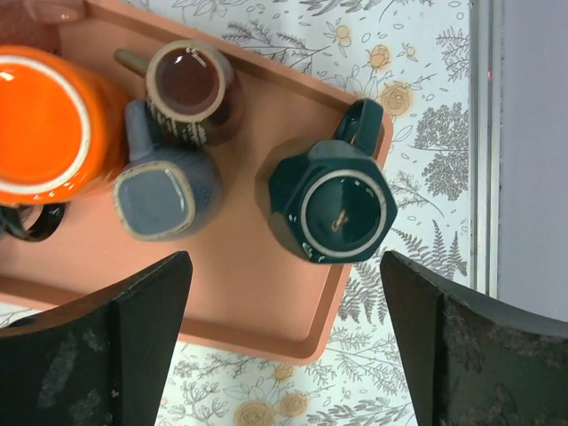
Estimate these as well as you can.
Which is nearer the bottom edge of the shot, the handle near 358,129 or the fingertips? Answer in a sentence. The fingertips are nearer the bottom of the shot than the handle near 358,129.
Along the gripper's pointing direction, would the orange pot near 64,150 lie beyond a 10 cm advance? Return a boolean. false
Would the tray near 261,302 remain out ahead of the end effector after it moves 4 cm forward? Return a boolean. true
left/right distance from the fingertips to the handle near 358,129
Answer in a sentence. Seen from the wrist camera, the handle near 358,129 is offset from the fingertips by 4.6 cm to the right.
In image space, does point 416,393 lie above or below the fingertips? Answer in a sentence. Point 416,393 appears below the fingertips in the shot.
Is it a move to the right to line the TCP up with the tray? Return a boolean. false
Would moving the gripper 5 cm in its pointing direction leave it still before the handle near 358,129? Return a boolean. true
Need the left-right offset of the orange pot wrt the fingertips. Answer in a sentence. To be in line with the orange pot, the fingertips should slide 11.7 cm to the left.
